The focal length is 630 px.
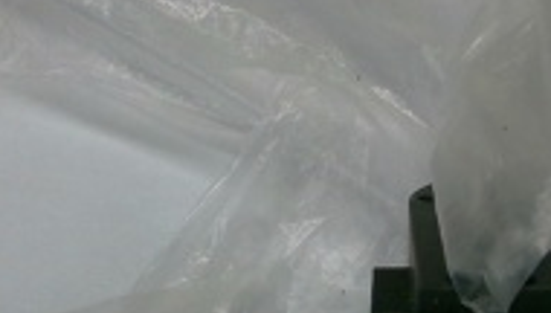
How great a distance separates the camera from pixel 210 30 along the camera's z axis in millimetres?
150

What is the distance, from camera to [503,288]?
0.254 feet

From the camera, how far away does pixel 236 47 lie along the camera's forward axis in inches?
5.85

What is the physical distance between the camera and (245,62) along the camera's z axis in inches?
5.82
